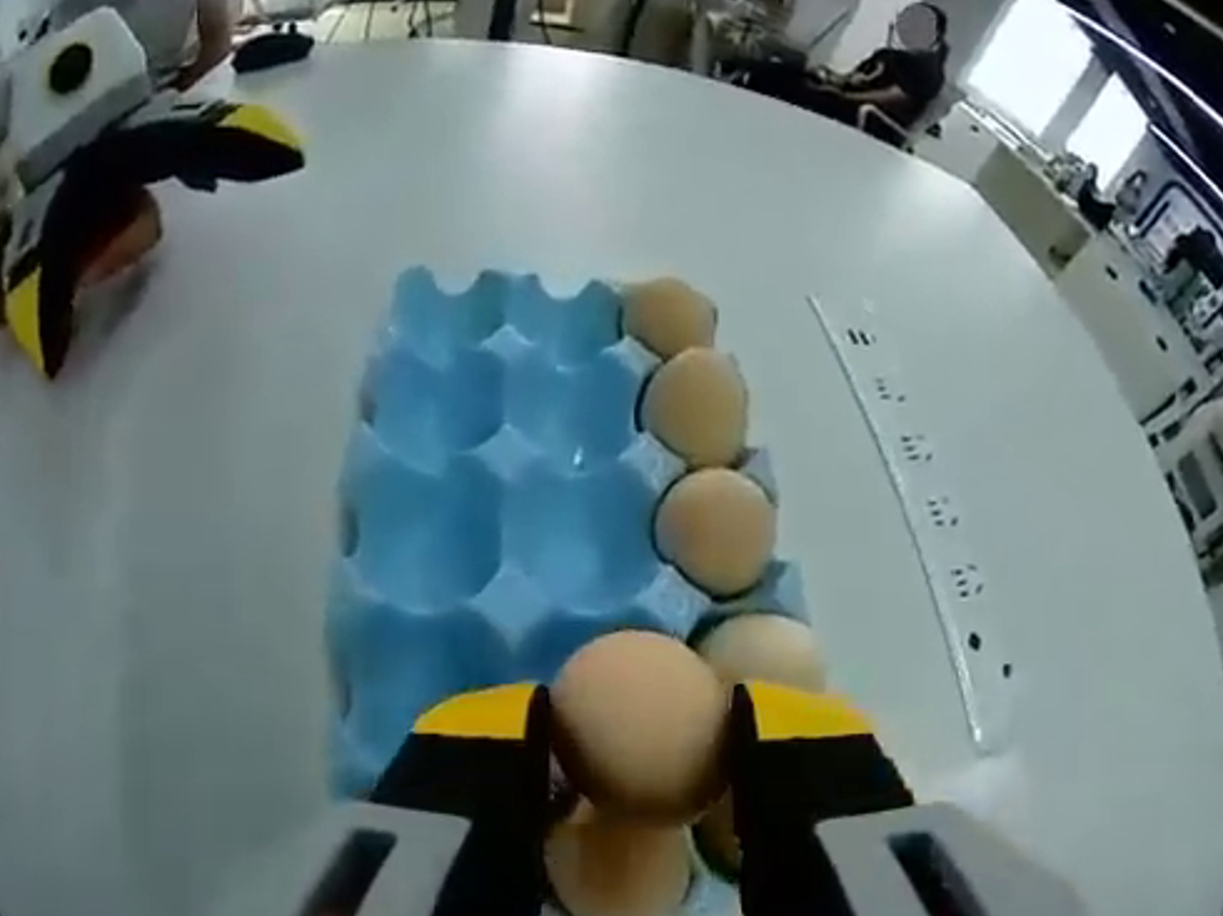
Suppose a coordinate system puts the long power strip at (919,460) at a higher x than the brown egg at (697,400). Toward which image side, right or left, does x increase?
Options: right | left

right

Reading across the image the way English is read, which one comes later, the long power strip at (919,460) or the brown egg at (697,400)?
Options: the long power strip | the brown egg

the long power strip

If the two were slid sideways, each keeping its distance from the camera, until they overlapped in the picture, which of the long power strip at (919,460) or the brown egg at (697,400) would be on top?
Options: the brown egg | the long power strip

the brown egg

